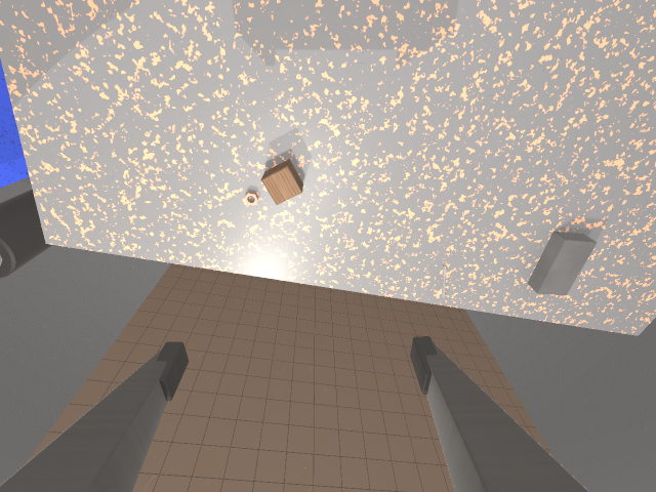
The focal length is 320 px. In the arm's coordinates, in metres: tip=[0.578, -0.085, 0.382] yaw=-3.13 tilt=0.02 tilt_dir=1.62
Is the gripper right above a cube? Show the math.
Cube: pixel (282, 181)
Spot straight below the gripper: (310, 169)
Gap right in the picture ~ -0.034 m
Gap up in the picture ~ -0.005 m
Picture right, in the arm's axes = (cos(yaw), sin(yaw)) = (cos(-3.13), sin(-3.13)) = (-1.000, -0.012)
Picture up, in the arm's axes = (-sin(yaw), cos(yaw)) = (0.012, -1.000)
Move = gap right * picture right + gap up * picture up = -0.034 * (-1.000, -0.012) + (-0.005) * (0.012, -1.000) = (0.034, 0.005) m
Target = tip + move = (0.578, -0.085) + (0.034, 0.005) = (0.612, -0.080) m
Length of the move = sqrt(0.034**2 + 0.005**2) = 0.034 m
Lined up (within 0.02 m)? 0.034 >= 0.02, so no
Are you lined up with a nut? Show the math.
Nut: pixel (249, 201)
Spot straight below the gripper: (310, 169)
Gap right in the picture ~ -0.083 m
Gap up in the picture ~ -0.041 m
Picture right, in the arm's axes = (cos(yaw), sin(yaw)) = (cos(-3.13), sin(-3.13)) = (-1.000, -0.012)
Picture up, in the arm's axes = (-sin(yaw), cos(yaw)) = (0.012, -1.000)
Move = gap right * picture right + gap up * picture up = -0.083 * (-1.000, -0.012) + (-0.041) * (0.012, -1.000) = (0.083, 0.042) m
Target = tip + move = (0.578, -0.085) + (0.083, 0.042) = (0.661, -0.043) m
Length of the move = sqrt(0.083**2 + 0.042**2) = 0.093 m
Lined up (within 0.02 m)? 0.093 >= 0.02, so no
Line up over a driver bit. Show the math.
Driver bit: pixel (444, 281)
Spot straight below the gripper: (310, 169)
Gap right in the picture ~ 0.208 m
Gap up in the picture ~ -0.182 m
Picture right, in the arm's axes = (cos(yaw), sin(yaw)) = (cos(-3.13), sin(-3.13)) = (-1.000, -0.012)
Picture up, in the arm's axes = (-sin(yaw), cos(yaw)) = (0.012, -1.000)
Move = gap right * picture right + gap up * picture up = 0.208 * (-1.000, -0.012) + (-0.182) * (0.012, -1.000) = (-0.210, 0.180) m
Target = tip + move = (0.578, -0.085) + (-0.210, 0.180) = (0.368, 0.095) m
Length of the move = sqrt((-0.210)**2 + 0.180**2) = 0.277 m
Lined up to begin with (within 0.02 m)? 0.277 >= 0.02, so no
